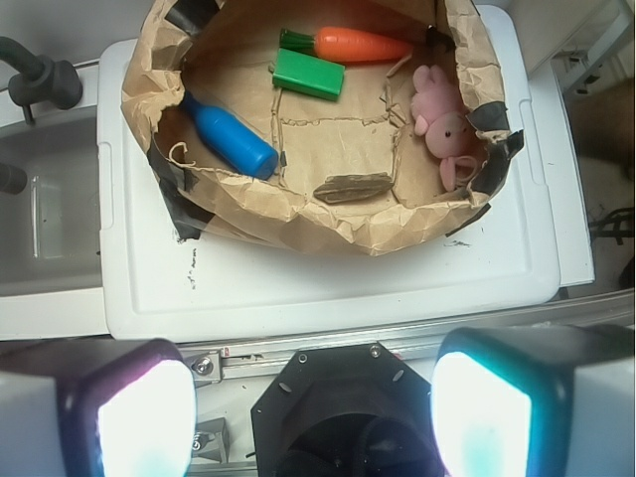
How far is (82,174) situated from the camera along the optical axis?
0.310 metres

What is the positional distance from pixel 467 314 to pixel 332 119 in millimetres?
218

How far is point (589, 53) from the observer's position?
287 mm

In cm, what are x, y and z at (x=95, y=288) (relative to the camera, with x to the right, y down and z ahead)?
(-19.4, 4.3, 30.0)

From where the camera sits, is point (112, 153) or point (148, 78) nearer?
point (148, 78)

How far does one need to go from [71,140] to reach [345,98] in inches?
10.85

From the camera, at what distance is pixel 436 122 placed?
0.274 m

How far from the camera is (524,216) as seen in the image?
0.295 meters

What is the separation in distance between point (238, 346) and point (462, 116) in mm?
274

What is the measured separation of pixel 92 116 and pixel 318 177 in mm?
235

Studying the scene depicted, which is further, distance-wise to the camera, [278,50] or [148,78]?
[278,50]

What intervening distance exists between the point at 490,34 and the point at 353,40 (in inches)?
5.84

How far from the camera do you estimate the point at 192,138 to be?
290 millimetres

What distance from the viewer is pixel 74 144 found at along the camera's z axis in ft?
1.027

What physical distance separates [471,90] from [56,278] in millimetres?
383

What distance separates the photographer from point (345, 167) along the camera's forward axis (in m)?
0.305

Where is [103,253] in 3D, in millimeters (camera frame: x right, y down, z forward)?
(-186, 10, 300)

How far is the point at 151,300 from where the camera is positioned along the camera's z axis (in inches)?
11.69

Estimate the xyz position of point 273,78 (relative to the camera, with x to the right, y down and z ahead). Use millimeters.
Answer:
(-26, -152, 297)

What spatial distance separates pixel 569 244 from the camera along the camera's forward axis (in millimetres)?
293
